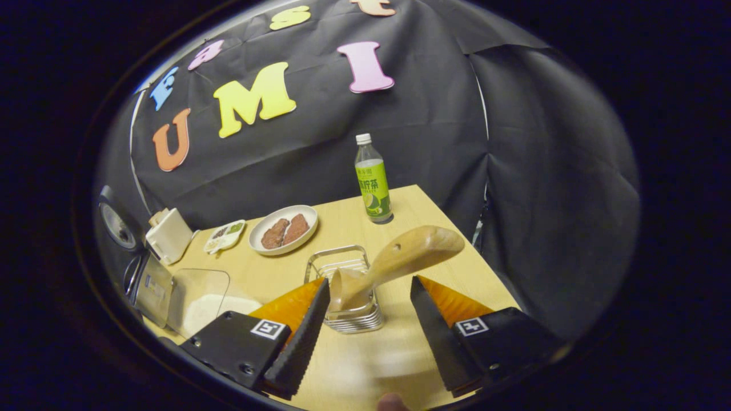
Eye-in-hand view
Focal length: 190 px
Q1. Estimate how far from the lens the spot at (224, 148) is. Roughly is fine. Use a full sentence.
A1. The spot at (224, 148) appears at a camera distance of 545 millimeters.

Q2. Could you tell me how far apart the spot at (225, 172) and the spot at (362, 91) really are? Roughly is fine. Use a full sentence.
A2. The straight-line distance between the spot at (225, 172) and the spot at (362, 91) is 658 millimeters.

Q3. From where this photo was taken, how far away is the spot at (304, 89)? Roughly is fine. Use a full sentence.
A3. From the look of it, the spot at (304, 89) is 514 millimeters from the camera.

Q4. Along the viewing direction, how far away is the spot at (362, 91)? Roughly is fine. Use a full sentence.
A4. The range from the camera to the spot at (362, 91) is 534 millimeters.

